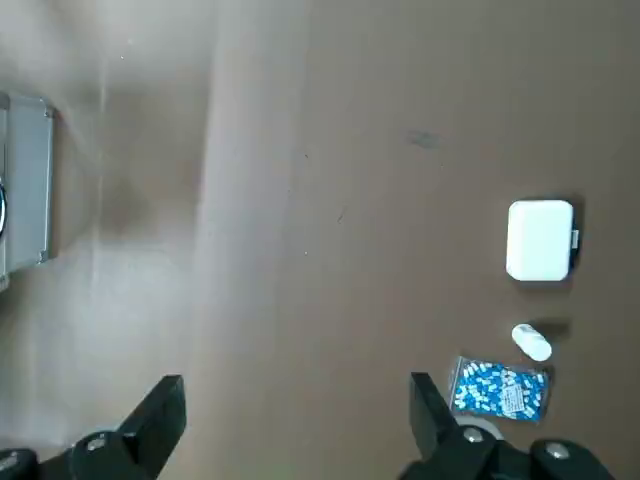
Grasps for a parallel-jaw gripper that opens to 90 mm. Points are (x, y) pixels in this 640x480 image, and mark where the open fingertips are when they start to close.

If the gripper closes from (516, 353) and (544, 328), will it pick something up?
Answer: Yes

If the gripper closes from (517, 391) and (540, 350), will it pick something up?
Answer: No

